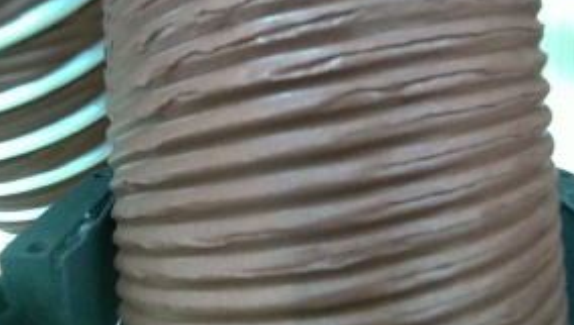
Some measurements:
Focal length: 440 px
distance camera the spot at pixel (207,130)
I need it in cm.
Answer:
about 5.5 centimeters
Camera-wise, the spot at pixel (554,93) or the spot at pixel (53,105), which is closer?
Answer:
the spot at pixel (53,105)
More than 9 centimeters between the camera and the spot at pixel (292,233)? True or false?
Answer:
false
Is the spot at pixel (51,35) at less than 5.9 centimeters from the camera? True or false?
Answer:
false
